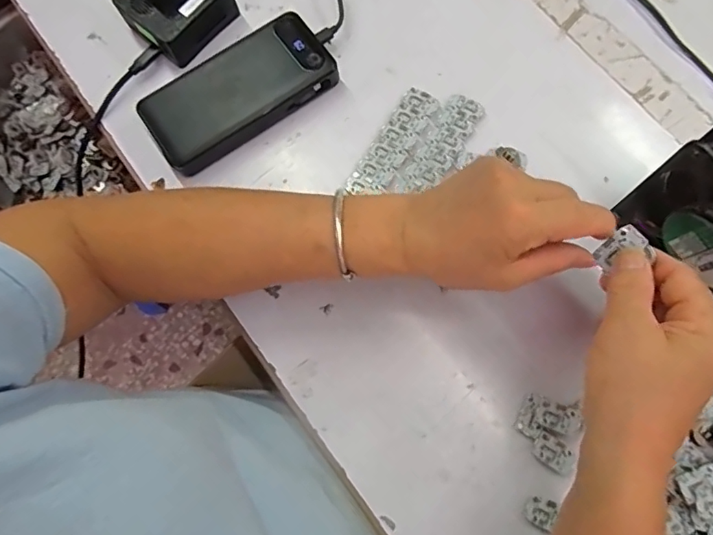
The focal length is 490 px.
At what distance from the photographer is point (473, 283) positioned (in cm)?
29.6

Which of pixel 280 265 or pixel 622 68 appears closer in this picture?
pixel 280 265

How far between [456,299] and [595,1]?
12.02 inches

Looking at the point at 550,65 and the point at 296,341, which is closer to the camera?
the point at 296,341

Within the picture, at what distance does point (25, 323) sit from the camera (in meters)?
0.249

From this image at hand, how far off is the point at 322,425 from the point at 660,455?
0.214m

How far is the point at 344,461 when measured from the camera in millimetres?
347

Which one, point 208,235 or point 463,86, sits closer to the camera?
point 208,235

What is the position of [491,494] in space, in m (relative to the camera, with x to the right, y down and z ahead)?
(0.094, 0.158, 0.334)

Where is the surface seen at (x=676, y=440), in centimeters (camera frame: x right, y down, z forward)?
(15.9, 8.6, 23.4)

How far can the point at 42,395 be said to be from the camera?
264 millimetres

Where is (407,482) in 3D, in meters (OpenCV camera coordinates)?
(0.037, 0.152, 0.344)

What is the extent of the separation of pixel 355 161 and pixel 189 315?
0.892 metres

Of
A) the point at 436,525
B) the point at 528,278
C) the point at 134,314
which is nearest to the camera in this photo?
the point at 528,278

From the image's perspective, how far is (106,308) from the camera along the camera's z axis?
0.300 meters

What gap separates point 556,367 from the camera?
342mm

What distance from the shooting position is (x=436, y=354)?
1.190 feet

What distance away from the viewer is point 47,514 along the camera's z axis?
7.87 inches

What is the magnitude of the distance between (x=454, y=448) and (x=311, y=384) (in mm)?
113

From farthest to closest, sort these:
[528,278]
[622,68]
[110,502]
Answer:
[622,68], [528,278], [110,502]

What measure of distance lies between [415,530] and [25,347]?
262 millimetres

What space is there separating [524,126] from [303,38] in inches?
7.87

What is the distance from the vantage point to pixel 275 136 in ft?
1.380
